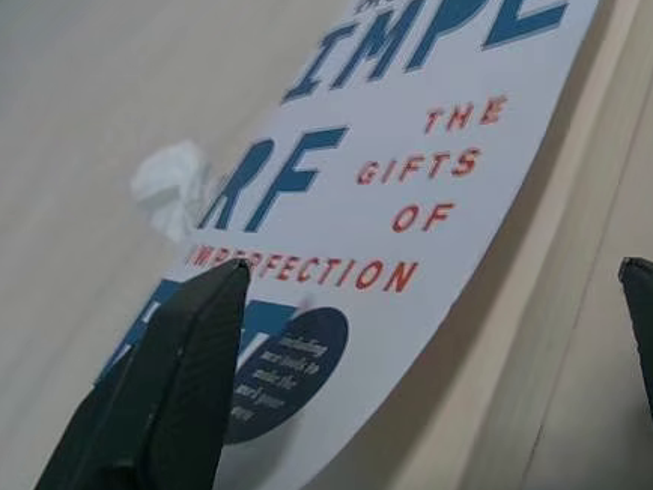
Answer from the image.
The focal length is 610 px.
<question>farther from camera: the spot at pixel x=208, y=32 than the spot at pixel x=193, y=202? Reply YES or NO.</question>
<answer>YES</answer>
<question>What distance separates the spot at pixel x=51, y=196 from the spot at pixel x=581, y=373? Round it.</question>
<answer>approximately 33 cm</answer>
<question>Checking: how far is the spot at pixel x=116, y=95 from my camera right now? Round it.</question>
<answer>approximately 40 cm</answer>
<question>For this image, determine the depth of the spot at pixel x=581, y=373. Round it.</question>
<answer>approximately 12 cm</answer>
<question>How much depth separates the spot at pixel x=167, y=393 from the spot at pixel x=51, y=196? Round it.</question>
<answer>approximately 29 cm</answer>
